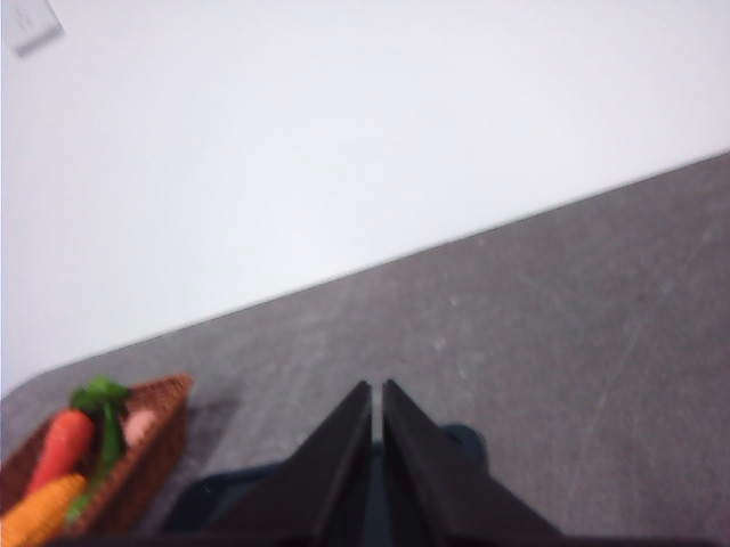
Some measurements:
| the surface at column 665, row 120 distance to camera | 66 cm |
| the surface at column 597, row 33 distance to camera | 63 cm |
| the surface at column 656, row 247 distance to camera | 53 cm |
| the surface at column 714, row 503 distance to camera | 27 cm |
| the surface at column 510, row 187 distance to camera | 72 cm |
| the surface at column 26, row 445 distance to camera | 54 cm |
